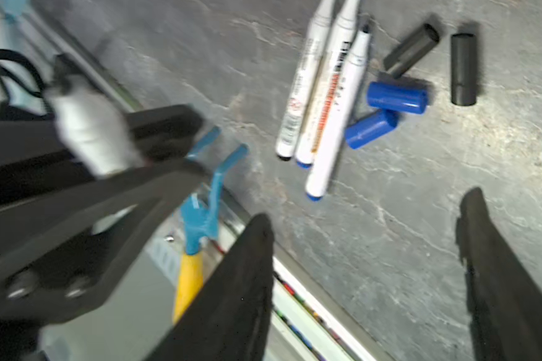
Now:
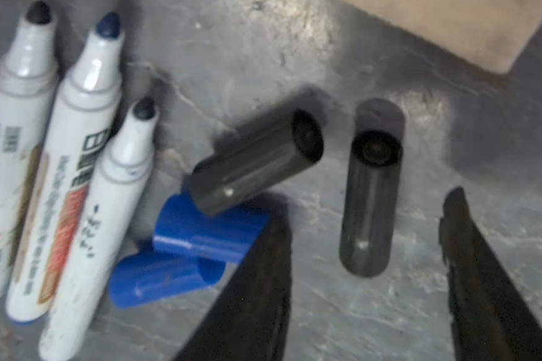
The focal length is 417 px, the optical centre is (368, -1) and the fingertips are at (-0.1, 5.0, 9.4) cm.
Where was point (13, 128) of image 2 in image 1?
[316, 41]
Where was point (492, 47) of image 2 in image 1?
out of view
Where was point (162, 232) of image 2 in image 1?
[370, 92]
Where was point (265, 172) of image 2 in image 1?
[415, 51]
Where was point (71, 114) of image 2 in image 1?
[339, 30]
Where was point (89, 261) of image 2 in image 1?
[337, 114]
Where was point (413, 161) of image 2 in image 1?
[483, 47]
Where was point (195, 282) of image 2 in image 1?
[384, 126]
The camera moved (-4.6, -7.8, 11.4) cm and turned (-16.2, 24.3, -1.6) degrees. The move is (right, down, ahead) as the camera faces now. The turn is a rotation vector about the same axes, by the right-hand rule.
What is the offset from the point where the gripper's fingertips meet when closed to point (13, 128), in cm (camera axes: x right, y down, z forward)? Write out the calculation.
Same point in image 1: (316, 41)
Lens distortion: small
With the camera's turn undone = (316, 41) rotated by (16.2, -24.3, 1.6) degrees = (110, -87)
Disparity in y = -87 - 128 = -215 px
Pixels from centre = -87 - (-1) = -86 px
Depth = (focal length * move down - pixels from centre * move ahead) / disparity = (417 * (-7.8) - (-86) * 11.4) / (-215) = (-3252.6 - (-980.4)) / (-215) = -2272.2 / (-215) = 10.6 cm
Right of the camera: about -9.0 cm
Down from the camera: about 3.1 cm
From the fingertips = (right, down, depth) - fingertips = (-9.0, 3.1, 10.6) - (-0.1, 5.0, 9.4) = (-8.9, -1.9, 1.2) cm
Between the fingers? no
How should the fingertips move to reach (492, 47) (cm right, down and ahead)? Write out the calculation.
Same point in image 1: out of view, so can't triangulate
Depth by eye: about 8.2 cm
Right of the camera = (x - centre x) * depth / focal length = (492 - 368) * 8.2 / 417 = 2.4 cm
Down from the camera = (y - centre y) * depth / focal length = (47 - (-1)) * 8.2 / 417 = 0.9 cm
From the fingertips = (right, down, depth) - fingertips = (2.4, 0.9, 8.2) - (-0.1, 5.0, 9.4) = (2.5, -4.1, -1.2) cm
Between the fingers? no
